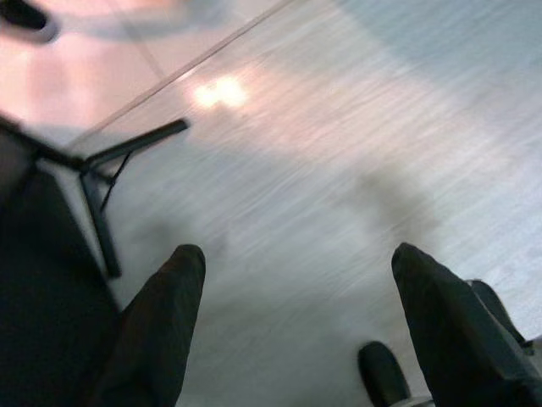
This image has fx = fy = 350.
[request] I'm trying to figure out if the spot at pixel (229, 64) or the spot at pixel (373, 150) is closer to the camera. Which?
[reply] the spot at pixel (373, 150)
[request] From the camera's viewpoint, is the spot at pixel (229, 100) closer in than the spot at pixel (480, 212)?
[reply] no
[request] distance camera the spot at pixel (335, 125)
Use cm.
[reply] 66 cm
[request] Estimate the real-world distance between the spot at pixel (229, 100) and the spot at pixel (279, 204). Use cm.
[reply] 25 cm
